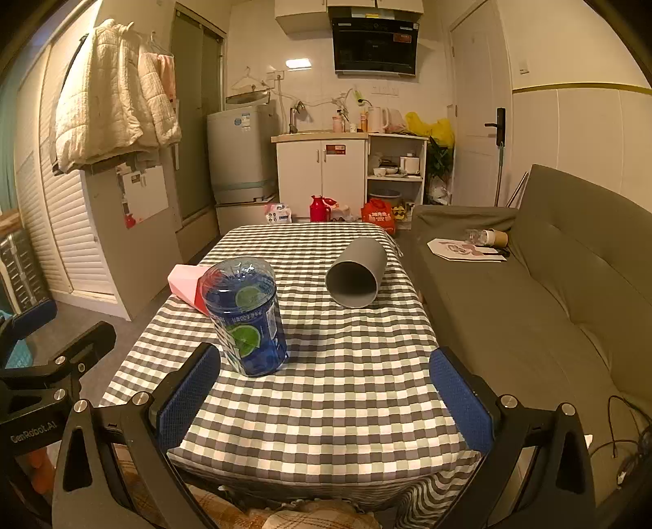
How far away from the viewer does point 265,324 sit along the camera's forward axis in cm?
22.2

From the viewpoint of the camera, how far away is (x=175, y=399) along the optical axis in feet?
0.213

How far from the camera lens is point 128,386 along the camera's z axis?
0.207 m

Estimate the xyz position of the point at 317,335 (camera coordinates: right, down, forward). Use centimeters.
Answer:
(-1.0, 7.6, 30.0)

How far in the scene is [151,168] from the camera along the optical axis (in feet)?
3.770

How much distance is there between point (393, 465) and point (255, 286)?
19.6 centimetres

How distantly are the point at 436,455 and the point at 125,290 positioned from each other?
1.443 metres

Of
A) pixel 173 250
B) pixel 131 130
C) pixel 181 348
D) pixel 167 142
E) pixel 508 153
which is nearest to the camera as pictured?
pixel 181 348

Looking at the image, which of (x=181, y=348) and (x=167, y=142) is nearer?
(x=181, y=348)

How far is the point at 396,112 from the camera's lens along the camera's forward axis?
1831 millimetres

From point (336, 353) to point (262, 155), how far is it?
1910 millimetres

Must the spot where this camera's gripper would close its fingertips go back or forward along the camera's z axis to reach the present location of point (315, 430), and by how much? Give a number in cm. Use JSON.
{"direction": "forward", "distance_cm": 6.0}

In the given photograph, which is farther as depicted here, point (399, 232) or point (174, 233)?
point (399, 232)

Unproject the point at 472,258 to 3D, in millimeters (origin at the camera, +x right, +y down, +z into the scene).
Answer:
(598, -60, 902)

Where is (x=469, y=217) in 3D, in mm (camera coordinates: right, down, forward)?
(679, -264, 1030)

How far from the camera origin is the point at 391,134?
1758mm

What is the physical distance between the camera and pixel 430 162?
1.879 meters

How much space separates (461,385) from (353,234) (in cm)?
52.7

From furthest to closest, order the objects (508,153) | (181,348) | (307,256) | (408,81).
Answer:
(408,81) → (508,153) → (307,256) → (181,348)

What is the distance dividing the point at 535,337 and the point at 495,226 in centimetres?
69.5

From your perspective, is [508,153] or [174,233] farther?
[174,233]

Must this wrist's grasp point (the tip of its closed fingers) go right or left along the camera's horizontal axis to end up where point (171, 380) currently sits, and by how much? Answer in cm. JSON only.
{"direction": "left", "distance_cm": 5.6}

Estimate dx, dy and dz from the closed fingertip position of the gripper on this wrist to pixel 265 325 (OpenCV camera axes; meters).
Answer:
(-0.056, 0.011, 0.093)

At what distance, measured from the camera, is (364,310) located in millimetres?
338

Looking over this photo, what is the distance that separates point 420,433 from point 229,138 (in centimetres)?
211.4

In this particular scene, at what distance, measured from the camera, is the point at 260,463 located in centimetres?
15.8

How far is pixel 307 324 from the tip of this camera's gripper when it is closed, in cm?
19.2
